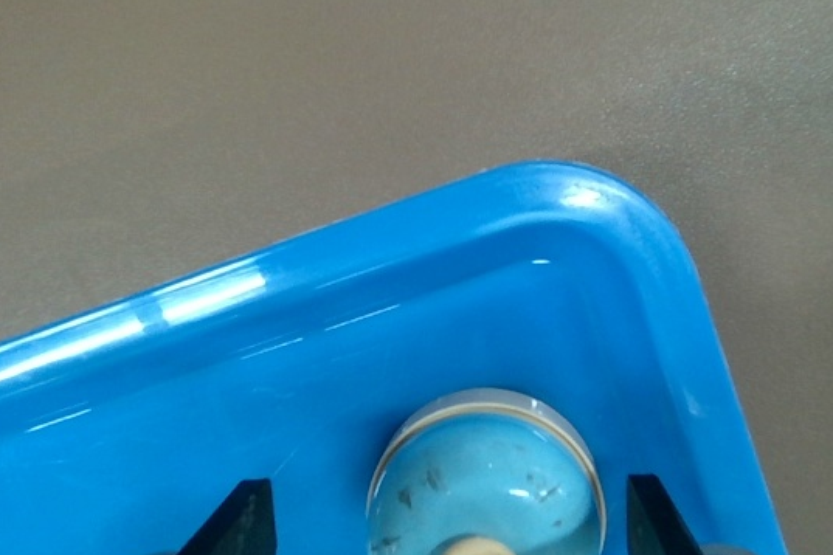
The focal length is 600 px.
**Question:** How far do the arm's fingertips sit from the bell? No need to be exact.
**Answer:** About 31 millimetres

